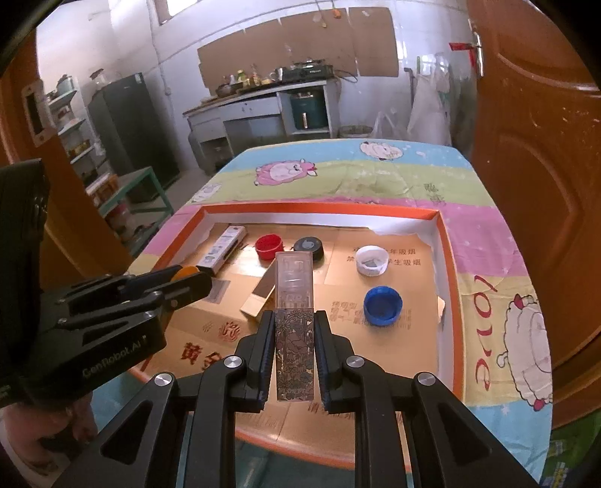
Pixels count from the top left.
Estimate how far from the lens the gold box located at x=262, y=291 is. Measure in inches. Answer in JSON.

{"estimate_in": 7.5}

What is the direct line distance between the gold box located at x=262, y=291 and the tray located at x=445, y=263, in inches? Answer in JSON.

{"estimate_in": 6.4}

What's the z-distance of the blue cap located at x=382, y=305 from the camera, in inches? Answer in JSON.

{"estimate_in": 6.7}

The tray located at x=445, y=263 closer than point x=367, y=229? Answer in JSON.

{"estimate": true}

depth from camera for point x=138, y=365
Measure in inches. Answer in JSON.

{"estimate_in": 7.0}

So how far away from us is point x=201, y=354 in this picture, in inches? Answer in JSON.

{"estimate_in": 7.1}

